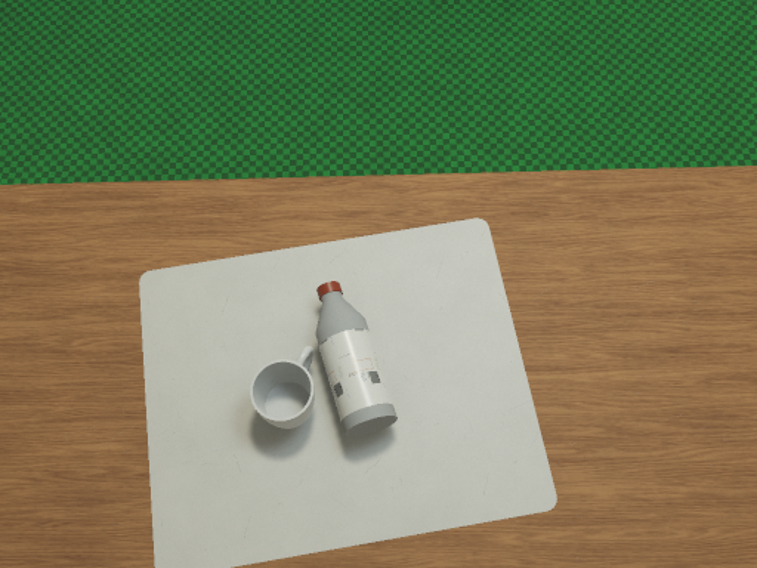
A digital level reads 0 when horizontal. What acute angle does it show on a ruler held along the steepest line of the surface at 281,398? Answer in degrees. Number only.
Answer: 0
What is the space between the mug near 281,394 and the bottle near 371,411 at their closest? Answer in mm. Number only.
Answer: 7
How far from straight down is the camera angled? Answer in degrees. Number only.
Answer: 24
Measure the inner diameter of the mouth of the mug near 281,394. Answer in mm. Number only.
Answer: 67
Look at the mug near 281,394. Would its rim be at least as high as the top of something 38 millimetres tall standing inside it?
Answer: Yes
